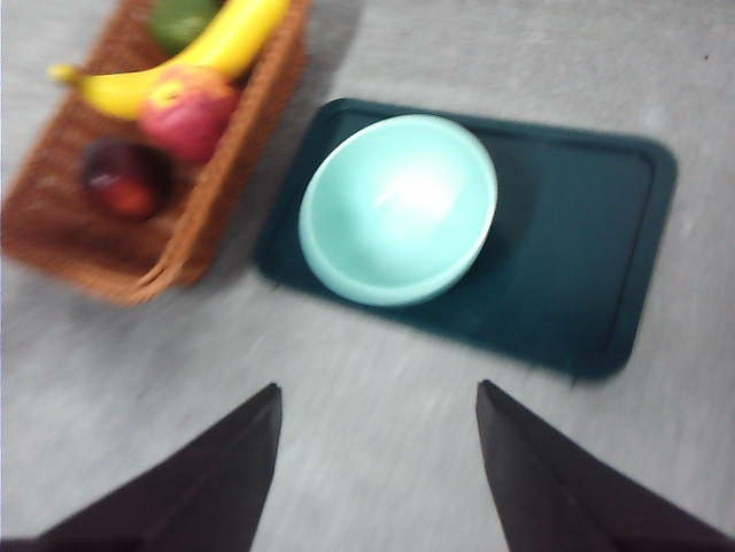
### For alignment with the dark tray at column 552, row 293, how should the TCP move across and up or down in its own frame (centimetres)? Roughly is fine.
Right 11 centimetres and down 6 centimetres.

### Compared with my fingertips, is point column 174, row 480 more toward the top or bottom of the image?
Bottom.

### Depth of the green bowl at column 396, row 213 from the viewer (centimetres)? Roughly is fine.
37 centimetres.

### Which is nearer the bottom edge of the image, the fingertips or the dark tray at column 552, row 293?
The fingertips.

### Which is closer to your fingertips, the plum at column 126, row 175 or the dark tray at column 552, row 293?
The dark tray.

